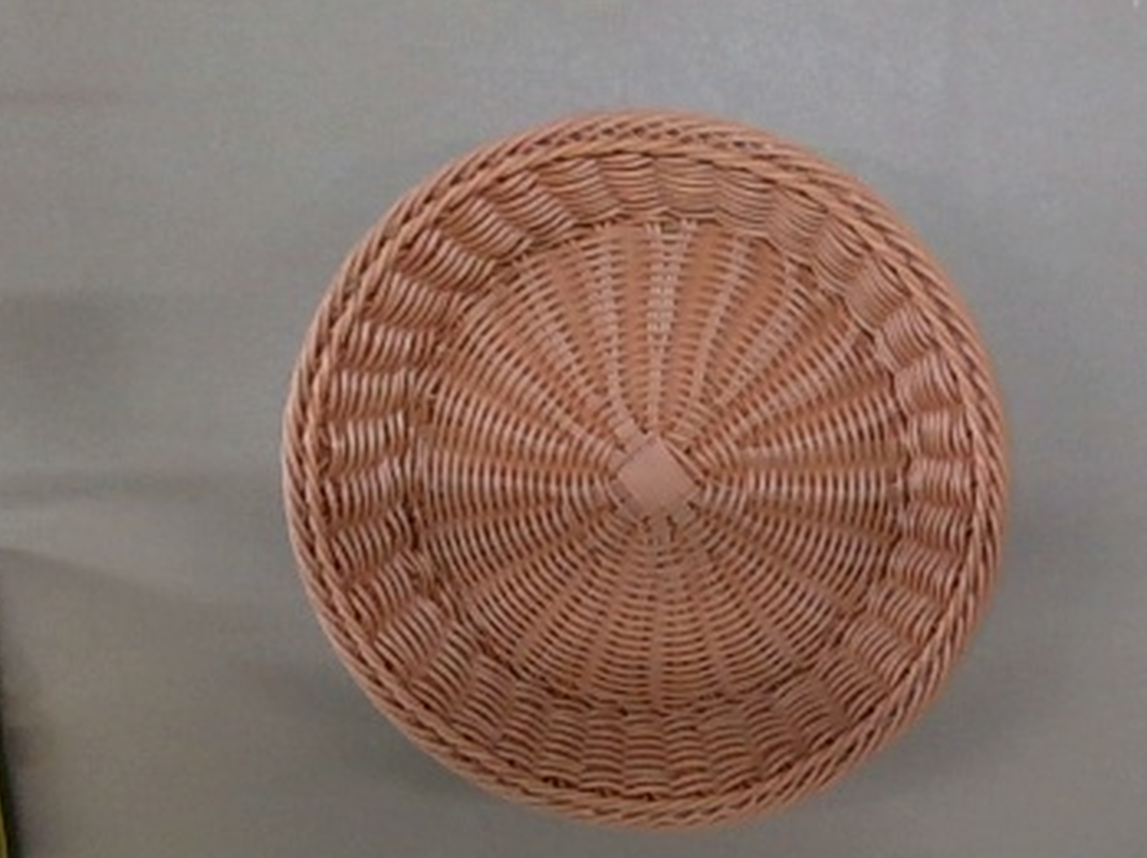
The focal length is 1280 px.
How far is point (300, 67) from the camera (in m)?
0.531
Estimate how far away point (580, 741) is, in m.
0.564
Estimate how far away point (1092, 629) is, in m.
0.584
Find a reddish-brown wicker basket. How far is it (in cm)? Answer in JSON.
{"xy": [649, 475], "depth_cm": 55.8}
